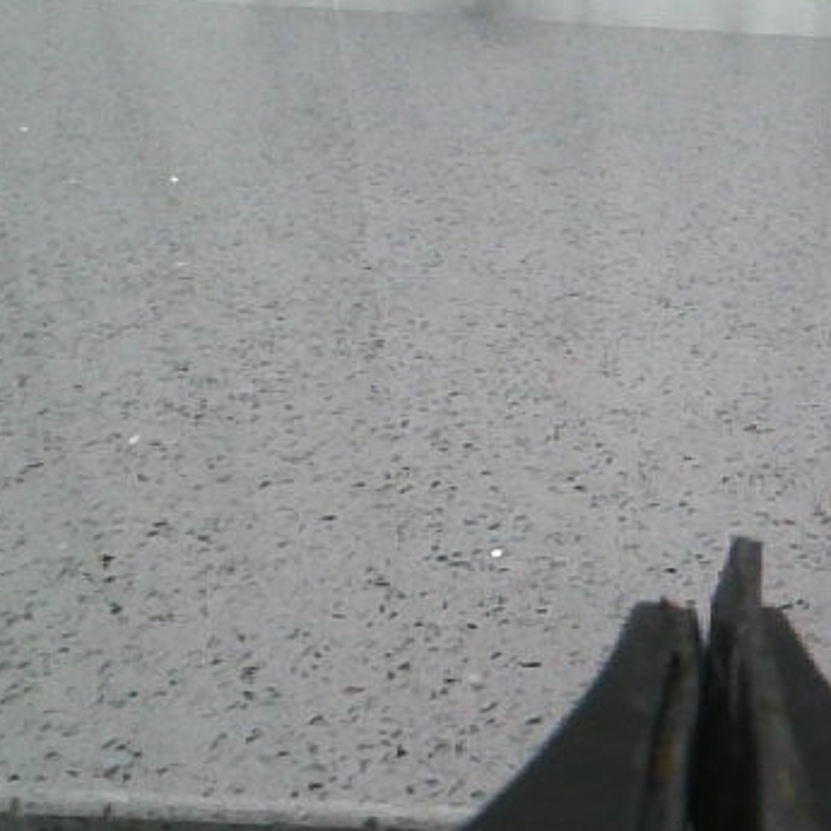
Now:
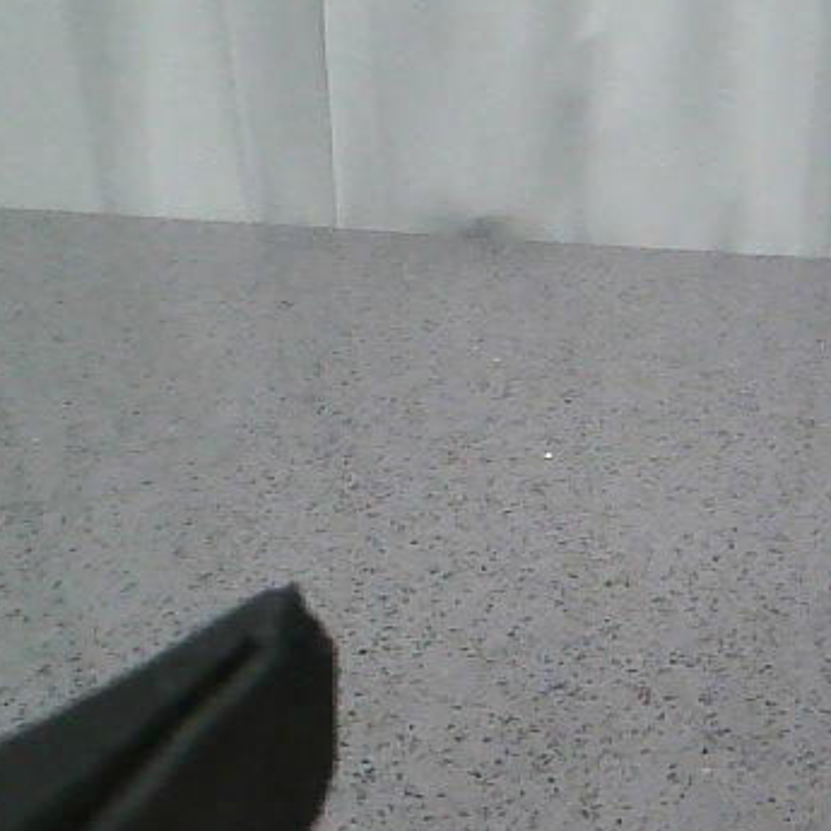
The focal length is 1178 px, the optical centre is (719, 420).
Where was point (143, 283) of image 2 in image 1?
[134, 42]
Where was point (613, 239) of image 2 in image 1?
[618, 22]
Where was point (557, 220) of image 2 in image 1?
[561, 0]
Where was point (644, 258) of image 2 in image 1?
[651, 38]
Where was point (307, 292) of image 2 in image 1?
[303, 51]
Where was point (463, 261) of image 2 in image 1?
[464, 35]
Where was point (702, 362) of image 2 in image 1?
[714, 103]
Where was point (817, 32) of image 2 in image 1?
out of view
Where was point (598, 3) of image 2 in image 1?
out of view
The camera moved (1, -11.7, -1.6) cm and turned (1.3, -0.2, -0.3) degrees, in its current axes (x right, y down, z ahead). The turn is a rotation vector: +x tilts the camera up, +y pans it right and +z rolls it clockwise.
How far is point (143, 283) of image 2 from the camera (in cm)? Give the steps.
In image 1: (134, 42)
Lens distortion: small
Corrected for the turn = (134, 42) rotated by (-1.3, 0.2, 0.3) degrees = (145, 69)
Parallax in y = 69 - 283 = -214 px
Pixels from centre = 69 - 420 = -351 px
Depth = (focal length * move down - pixels from centre * move ahead) / parallax = (1178 * (-11.7) - (-351) * (-1.6)) / (-214) = (-13782.6 - 561.6) / (-214) = -14344.2 / (-214) = 67.0 cm
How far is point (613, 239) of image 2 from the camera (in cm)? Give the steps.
In image 1: (618, 22)
Lens distortion: small
Corrected for the turn = (618, 22) rotated by (-1.3, 0.2, 0.3) degrees = (625, 51)
Parallax in y = 51 - 239 = -188 px
Pixels from centre = 51 - 420 = -369 px
Depth = (focal length * move down - pixels from centre * move ahead) / parallax = (1178 * (-11.7) - (-369) * (-1.6)) / (-188) = (-13782.6 - 590.4) / (-188) = -14373 / (-188) = 76.5 cm
